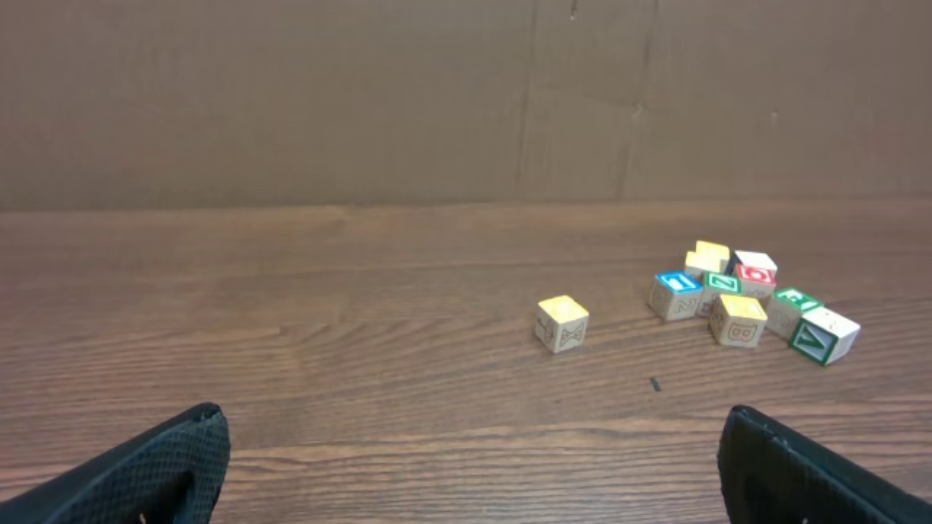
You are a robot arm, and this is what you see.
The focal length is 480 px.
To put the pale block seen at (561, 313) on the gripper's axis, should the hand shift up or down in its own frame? Down
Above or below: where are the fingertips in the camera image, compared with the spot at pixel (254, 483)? Above
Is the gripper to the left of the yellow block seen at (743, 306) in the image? Yep
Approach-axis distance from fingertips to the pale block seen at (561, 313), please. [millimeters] Approximately 243 mm
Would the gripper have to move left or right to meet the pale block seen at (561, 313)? Right
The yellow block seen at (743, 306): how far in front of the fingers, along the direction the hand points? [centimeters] Approximately 25.9 cm
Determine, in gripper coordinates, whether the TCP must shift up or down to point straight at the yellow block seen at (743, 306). Down
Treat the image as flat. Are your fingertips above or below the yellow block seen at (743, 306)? Below
